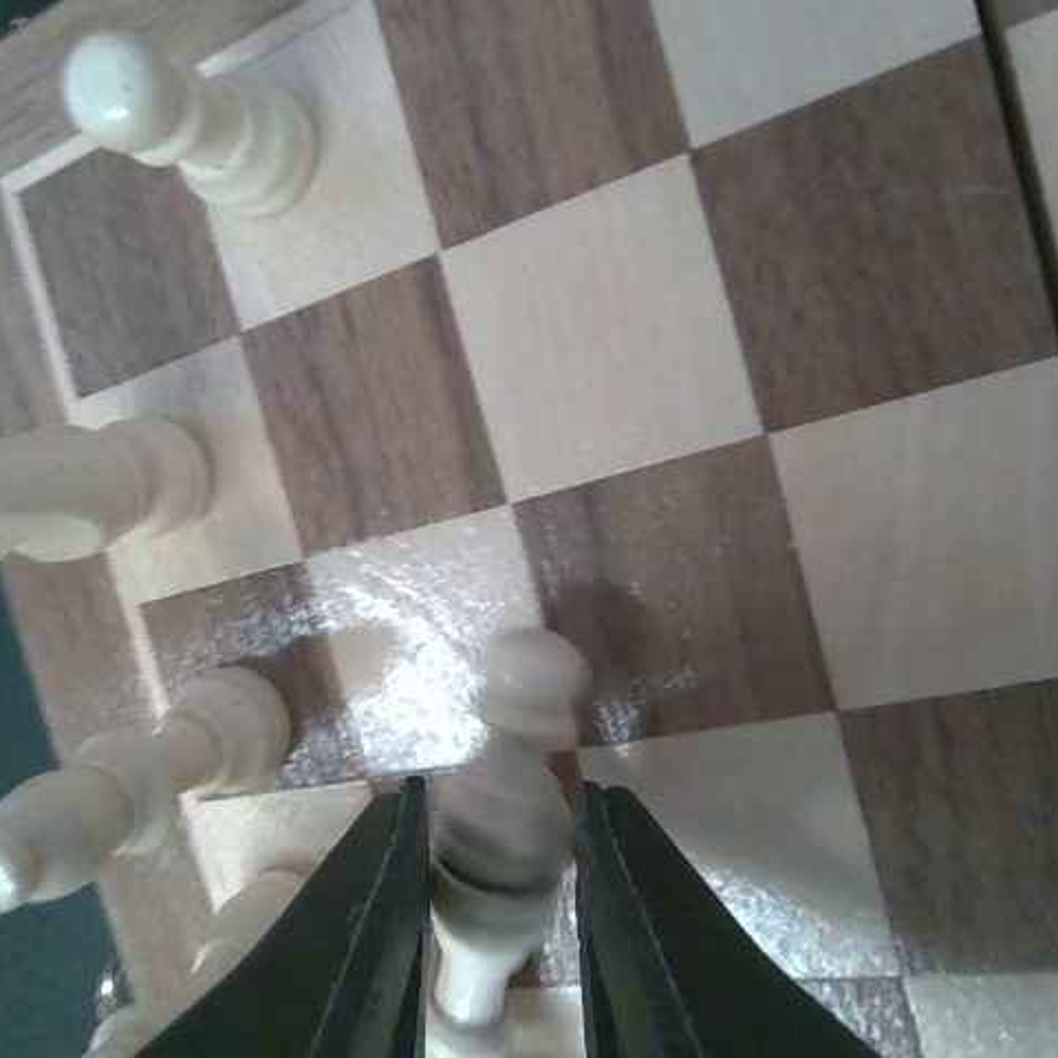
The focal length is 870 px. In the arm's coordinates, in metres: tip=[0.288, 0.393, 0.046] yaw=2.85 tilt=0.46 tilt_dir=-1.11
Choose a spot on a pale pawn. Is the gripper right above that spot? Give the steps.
Pale pawn: pixel (239, 144)
Going straight down, the gripper lands at: (503, 831)
Error right in the picture ≈ -0.030 m
Error up in the picture ≈ 0.076 m
Picture right, in the arm's axes = (cos(yaw), sin(yaw)) = (cos(2.85), sin(2.85)) = (-0.958, 0.287)
Picture up, in the arm's axes = (-sin(yaw), cos(yaw)) = (-0.287, -0.958)
Move = error right · picture right + error up · picture up = -0.030 · (-0.958, 0.287) + 0.076 · (-0.287, -0.958) = (0.007, -0.081) m
Target = tip + move = (0.288, 0.393) + (0.007, -0.081) = (0.295, 0.312) m
Length of the move = √(0.007² + (-0.081)²) = 0.081 m
Lined up (within 0.02 m)? 0.081 ≥ 0.02, so no
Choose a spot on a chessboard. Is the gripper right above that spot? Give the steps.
Chessboard: pixel (642, 342)
Going straight down, the gripper lands at: (503, 831)
Error right in the picture ≈ 0.013 m
Error up in the picture ≈ 0.053 m
Picture right, in the arm's axes = (cos(yaw), sin(yaw)) = (cos(2.85), sin(2.85)) = (-0.958, 0.287)
Picture up, in the arm's axes = (-sin(yaw), cos(yaw)) = (-0.287, -0.958)
Move = error right · picture right + error up · picture up = 0.013 · (-0.958, 0.287) + 0.053 · (-0.287, -0.958) = (-0.028, -0.047) m
Target = tip + move = (0.288, 0.393) + (-0.028, -0.047) = (0.260, 0.346) m
Length of the move = √((-0.028)² + (-0.047)²) = 0.055 m
Lined up (within 0.02 m)? 0.055 ≥ 0.02, so no
